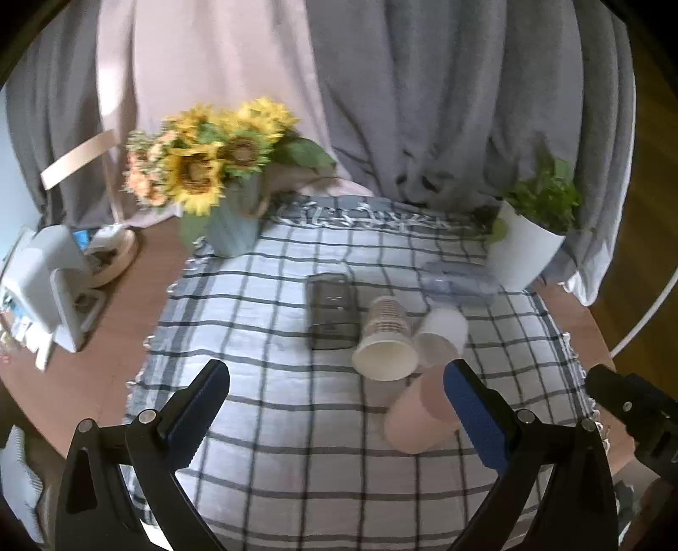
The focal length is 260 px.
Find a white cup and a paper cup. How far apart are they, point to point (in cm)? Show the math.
White cup: pixel (384, 354), depth ~ 27.9 cm
Paper cup: pixel (441, 335), depth ~ 27.7 cm
Gap across the image ~ 6.9 cm
Depth gap = 27.9 - 27.7 = 0.2 cm
Distance = sqrt(gap across the image**2 + depth gap**2) = sqrt(6.9**2 + 0.2**2) = 6.9 cm
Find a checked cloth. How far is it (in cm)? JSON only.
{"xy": [295, 466], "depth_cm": 22.5}
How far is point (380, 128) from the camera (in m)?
0.400
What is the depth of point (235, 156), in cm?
27.4
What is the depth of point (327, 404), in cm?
27.8
